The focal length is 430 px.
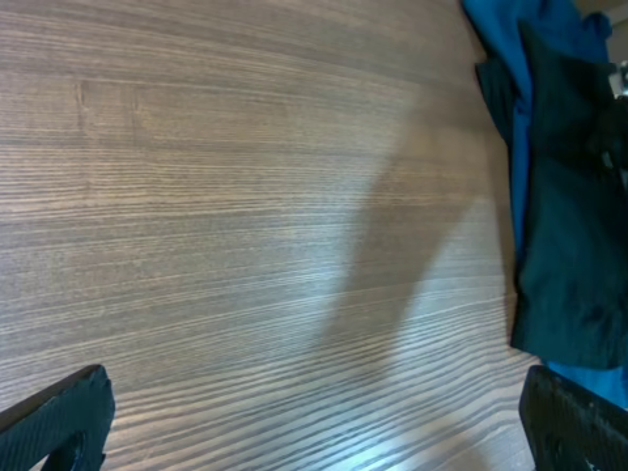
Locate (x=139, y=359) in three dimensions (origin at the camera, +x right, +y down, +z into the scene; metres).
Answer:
(-0.120, 0.085, 0.291)

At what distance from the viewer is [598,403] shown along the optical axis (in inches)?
2.84

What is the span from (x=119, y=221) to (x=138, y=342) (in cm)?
8.5

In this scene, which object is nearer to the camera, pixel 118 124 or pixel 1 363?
pixel 1 363

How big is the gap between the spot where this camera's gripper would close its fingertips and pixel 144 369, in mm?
236

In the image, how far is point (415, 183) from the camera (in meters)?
0.473

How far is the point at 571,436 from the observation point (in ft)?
0.252

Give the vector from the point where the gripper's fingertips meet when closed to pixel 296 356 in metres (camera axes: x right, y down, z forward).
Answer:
(-0.015, 0.067, 0.260)

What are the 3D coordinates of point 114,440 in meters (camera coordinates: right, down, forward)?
(-0.129, 0.133, 0.274)

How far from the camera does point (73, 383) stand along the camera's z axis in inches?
3.23

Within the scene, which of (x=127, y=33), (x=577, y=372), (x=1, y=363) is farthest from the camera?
(x=577, y=372)

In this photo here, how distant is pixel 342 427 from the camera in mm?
365

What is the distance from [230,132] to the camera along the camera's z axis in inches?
14.27

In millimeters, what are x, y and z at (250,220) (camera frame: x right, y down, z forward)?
(-53, -13, 357)

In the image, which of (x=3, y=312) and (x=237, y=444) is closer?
(x=3, y=312)

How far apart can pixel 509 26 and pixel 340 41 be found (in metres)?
0.314

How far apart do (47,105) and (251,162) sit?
152 mm

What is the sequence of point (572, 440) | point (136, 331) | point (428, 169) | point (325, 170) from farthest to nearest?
point (428, 169), point (325, 170), point (136, 331), point (572, 440)

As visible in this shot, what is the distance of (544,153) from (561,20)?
0.288m

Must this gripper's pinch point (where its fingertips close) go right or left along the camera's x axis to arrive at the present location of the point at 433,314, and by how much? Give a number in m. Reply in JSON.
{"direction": "right", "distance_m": 0.127}

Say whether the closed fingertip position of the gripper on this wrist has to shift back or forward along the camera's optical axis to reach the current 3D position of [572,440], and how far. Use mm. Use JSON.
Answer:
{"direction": "back", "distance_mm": 19}

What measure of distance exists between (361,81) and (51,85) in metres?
0.292

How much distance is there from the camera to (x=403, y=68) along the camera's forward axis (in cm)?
50.1

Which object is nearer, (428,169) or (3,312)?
(3,312)

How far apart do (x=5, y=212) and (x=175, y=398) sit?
16.4 centimetres

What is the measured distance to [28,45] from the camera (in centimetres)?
29.2

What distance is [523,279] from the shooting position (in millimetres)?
528
